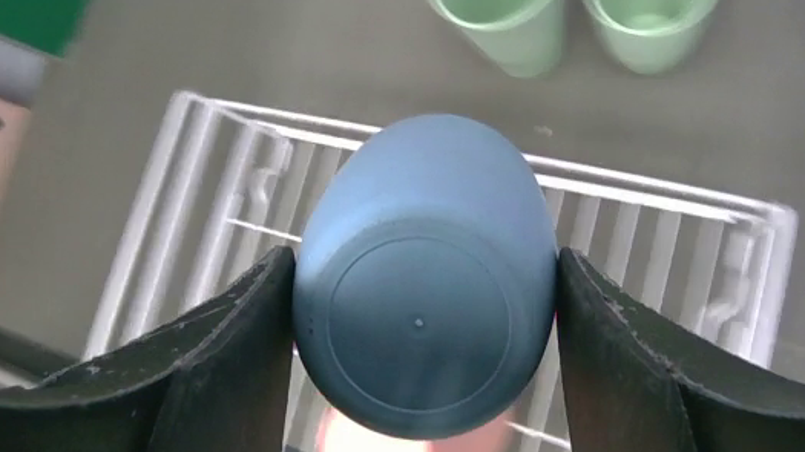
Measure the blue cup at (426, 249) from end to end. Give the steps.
Physical size ≈ 7.8 cm
Opposite edges: (418, 439), (432, 116)
Apparent size = √((432 − 418)² + (439 − 116)²) = 323 px
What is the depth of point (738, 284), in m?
0.420
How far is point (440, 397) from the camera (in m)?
0.123
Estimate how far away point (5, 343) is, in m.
0.615
